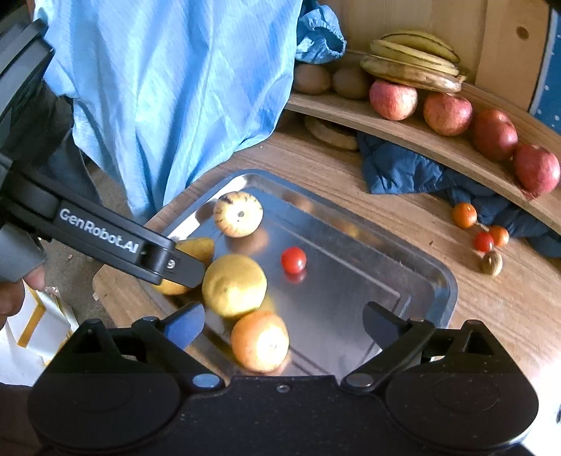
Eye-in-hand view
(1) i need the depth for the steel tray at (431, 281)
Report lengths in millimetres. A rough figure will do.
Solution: 233 mm
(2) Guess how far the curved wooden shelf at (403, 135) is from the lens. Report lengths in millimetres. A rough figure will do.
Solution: 279 mm
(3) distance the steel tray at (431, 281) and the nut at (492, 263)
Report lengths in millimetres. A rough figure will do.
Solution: 78 mm
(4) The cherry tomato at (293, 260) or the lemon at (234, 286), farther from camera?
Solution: the cherry tomato
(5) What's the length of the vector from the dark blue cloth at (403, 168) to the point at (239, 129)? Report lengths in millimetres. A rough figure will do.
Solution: 234 mm
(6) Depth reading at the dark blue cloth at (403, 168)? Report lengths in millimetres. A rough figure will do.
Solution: 291 mm
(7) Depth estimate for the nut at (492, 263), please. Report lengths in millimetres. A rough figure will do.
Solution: 215 mm
